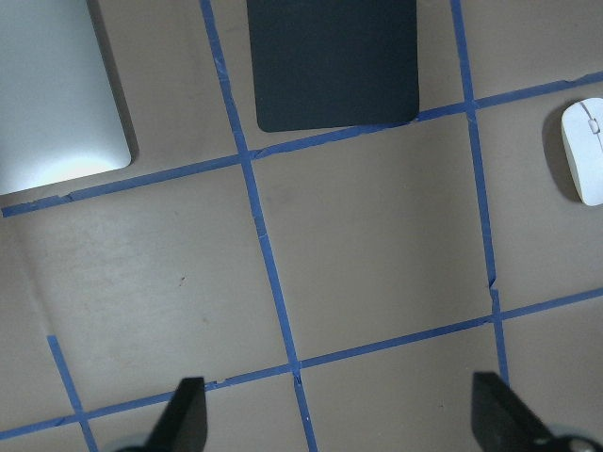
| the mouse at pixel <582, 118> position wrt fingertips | right by 272 millimeters, then up by 135 millimeters, then forward by 303 millimeters |
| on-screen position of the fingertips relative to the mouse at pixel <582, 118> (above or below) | below |
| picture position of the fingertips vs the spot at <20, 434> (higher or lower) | higher |
